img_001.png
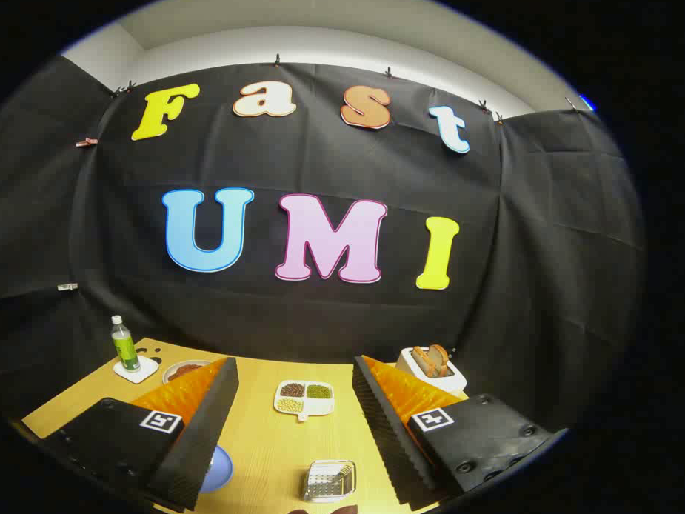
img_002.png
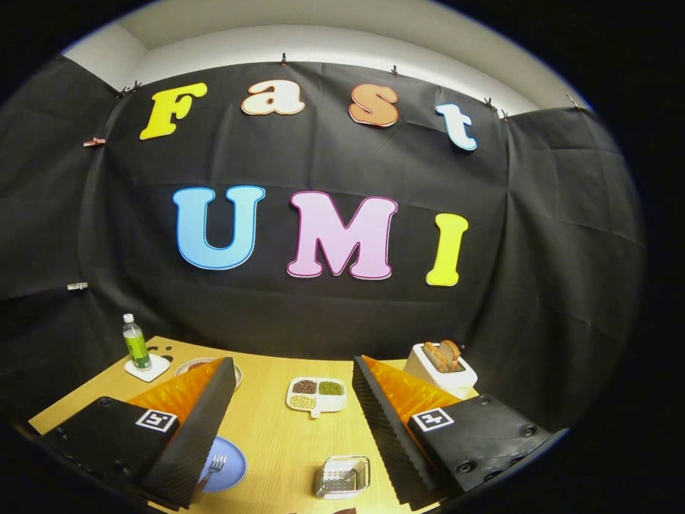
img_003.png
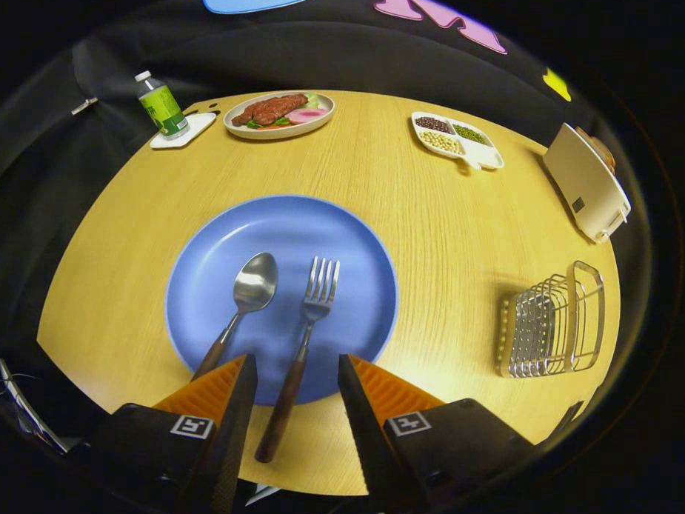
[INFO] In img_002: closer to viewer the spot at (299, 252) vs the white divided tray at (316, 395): the white divided tray at (316, 395)
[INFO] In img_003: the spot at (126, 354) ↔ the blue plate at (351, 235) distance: 11.1 inches
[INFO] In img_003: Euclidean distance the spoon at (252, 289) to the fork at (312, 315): 2.3 inches
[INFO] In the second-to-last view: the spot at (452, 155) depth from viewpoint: 30.6 inches
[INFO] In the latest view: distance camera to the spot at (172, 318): 6.7 inches
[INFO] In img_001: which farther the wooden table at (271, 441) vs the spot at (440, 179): the spot at (440, 179)
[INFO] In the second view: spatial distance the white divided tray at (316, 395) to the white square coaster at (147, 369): 20.3 inches
